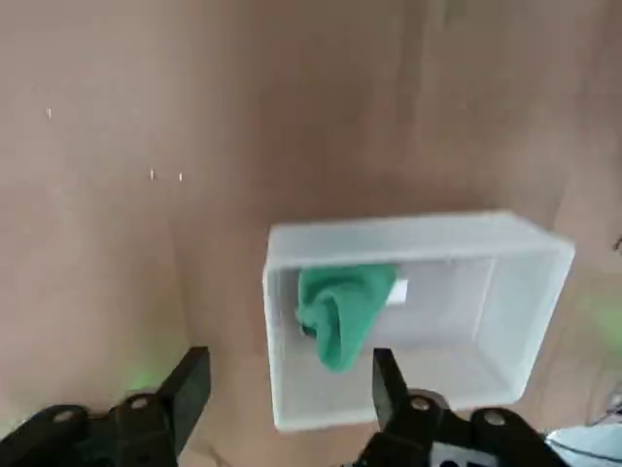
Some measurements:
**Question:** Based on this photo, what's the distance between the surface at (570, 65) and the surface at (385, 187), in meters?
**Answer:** Just about 0.223 m.

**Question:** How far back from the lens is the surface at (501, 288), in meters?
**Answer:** Somewhere near 0.503 m.

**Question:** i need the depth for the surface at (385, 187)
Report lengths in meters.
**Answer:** Estimated at 0.430 m.

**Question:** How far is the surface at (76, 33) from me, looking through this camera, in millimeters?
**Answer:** 319 mm or so.

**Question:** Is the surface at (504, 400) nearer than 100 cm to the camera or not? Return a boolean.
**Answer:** True

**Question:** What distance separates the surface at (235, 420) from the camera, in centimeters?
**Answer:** It's about 60.6 cm away.

